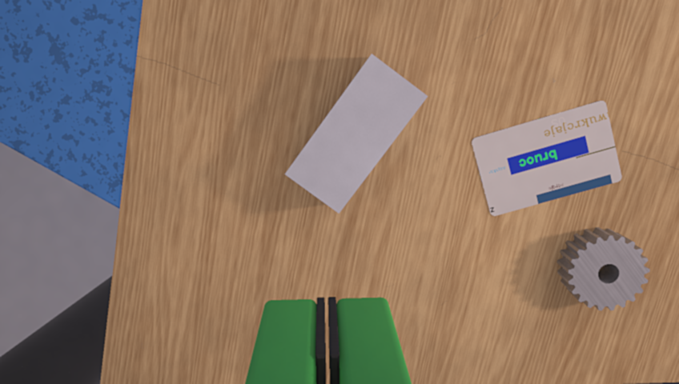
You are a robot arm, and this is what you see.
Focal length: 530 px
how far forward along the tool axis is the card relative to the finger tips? 0.218 meters
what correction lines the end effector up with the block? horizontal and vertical Right by 0.019 meters, then up by 0.024 meters
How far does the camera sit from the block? 0.312 meters
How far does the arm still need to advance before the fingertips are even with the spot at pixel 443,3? 0.228 meters
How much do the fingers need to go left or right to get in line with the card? Right by 0.144 meters
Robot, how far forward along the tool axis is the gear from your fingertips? 0.199 meters
